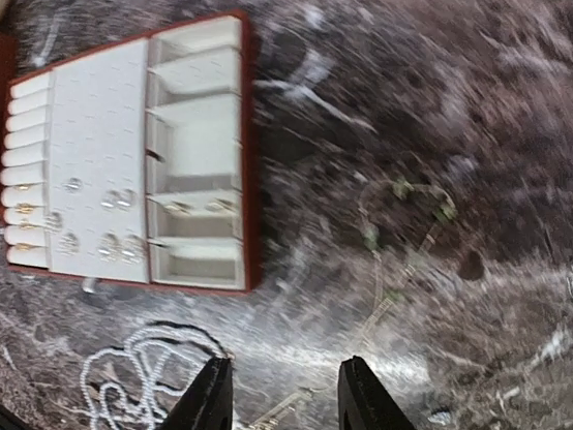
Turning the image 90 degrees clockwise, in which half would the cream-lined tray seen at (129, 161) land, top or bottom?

Top.

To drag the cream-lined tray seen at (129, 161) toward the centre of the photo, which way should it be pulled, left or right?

Right.

